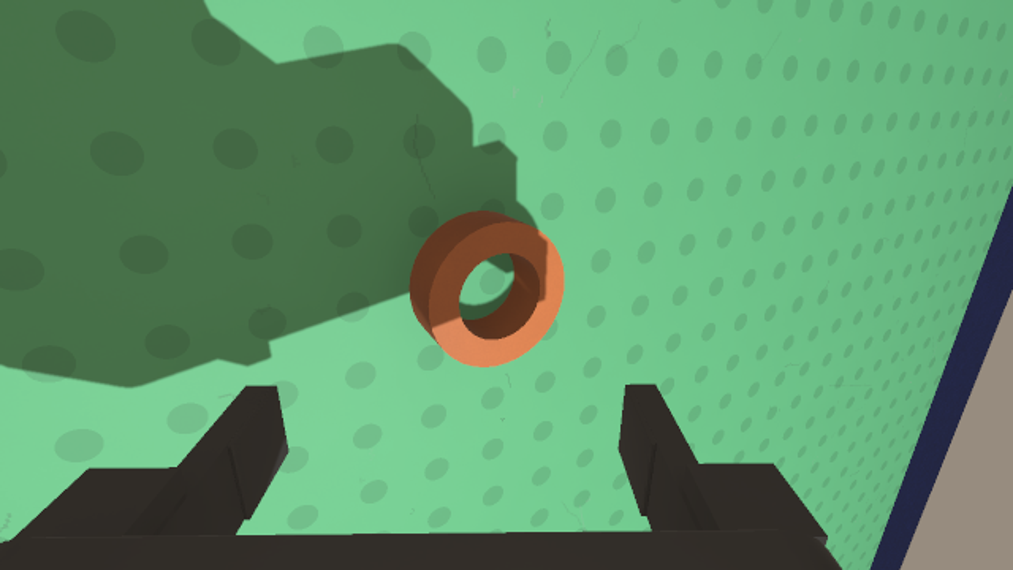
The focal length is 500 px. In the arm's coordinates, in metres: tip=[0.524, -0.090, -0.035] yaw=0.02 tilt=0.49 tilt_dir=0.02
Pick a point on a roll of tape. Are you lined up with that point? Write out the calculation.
Roll of tape: at (516, 311)
Where the gripper would land: (390, 333)
Error right in the picture: about 0.046 m
Error up in the picture: about 0.003 m
Picture right, in the arm's axes = (cos(yaw), sin(yaw)) = (cos(0.02), sin(0.02)) = (1.000, 0.020)
Picture up, in the arm's axes = (-sin(yaw), cos(yaw)) = (-0.020, 1.000)
Move = error right * picture right + error up * picture up = 0.046 * (1.000, 0.020) + 0.003 * (-0.020, 1.000) = (0.046, 0.004) m
Goal = tip + move = (0.524, -0.090) + (0.046, 0.004) = (0.570, -0.086) m
Length of the move = sqrt(0.046^2 + 0.004^2) = 0.046 m
Lined up (within 0.02 m)? 0.046 >= 0.02, so no
